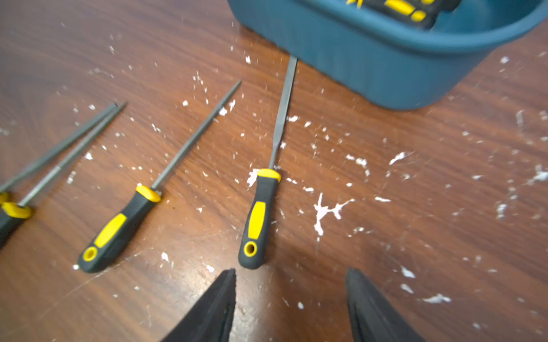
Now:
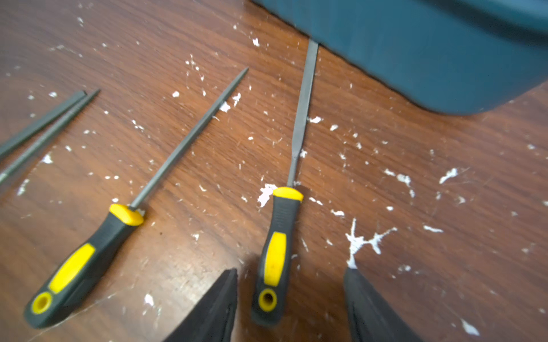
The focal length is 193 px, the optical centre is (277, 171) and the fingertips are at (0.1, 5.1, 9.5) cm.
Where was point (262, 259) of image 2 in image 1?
[247, 221]
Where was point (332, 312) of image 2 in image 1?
[302, 262]
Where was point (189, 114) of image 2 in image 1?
[195, 118]
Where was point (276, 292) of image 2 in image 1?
[257, 244]
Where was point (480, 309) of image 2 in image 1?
[416, 259]
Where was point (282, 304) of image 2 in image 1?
[262, 253]
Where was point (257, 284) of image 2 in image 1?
[243, 238]
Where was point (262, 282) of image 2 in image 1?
[246, 236]
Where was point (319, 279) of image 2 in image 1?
[292, 238]
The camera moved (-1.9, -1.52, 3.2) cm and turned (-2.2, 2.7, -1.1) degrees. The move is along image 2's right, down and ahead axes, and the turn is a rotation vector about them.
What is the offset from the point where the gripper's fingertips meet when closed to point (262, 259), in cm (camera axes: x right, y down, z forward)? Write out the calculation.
In image 1: (247, 221)
Lens distortion: small
Corrected for the turn = (247, 221) rotated by (2.2, -2.7, 1.1) degrees = (237, 213)
Shift in y = 213 − 259 = -46 px
Pixels from centre = 213 − 171 = 42 px
Depth = (focal length × move down − pixels from centre × move ahead) / shift = (193 × (-1.52) − 42 × 3.2) / (-46) = (-293.36 − 134.4) / (-46) = -427.76 / (-46) = 9.3 cm
Right of the camera ≈ -0.7 cm
Down from the camera ≈ 4.0 cm
From the fingertips = (right, down, depth) − fingertips = (-0.7, 4.0, 9.3) − (0.1, 5.1, 9.5) = (-0.8, -1.1, -0.2) cm
Between the fingers? maybe
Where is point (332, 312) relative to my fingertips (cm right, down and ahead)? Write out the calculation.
In image 1: (302, 262)
Lens distortion: small
Corrected for the turn = (302, 262) rotated by (2.2, -2.7, 1.1) degrees = (291, 253)
Shift in y = 253 − 312 = -59 px
Pixels from centre = 253 − 171 = 82 px
Depth = (focal length × move down − pixels from centre × move ahead) / shift = (193 × (-1.52) − 82 × 3.2) / (-59) = (-293.36 − 262.4) / (-59) = -555.76 / (-59) = 9.4 cm
Right of the camera ≈ 2.7 cm
Down from the camera ≈ 6.4 cm
From the fingertips = (right, down, depth) − fingertips = (2.7, 6.4, 9.4) − (0.1, 5.1, 9.5) = (2.6, 1.3, -0.1) cm
Between the fingers? maybe
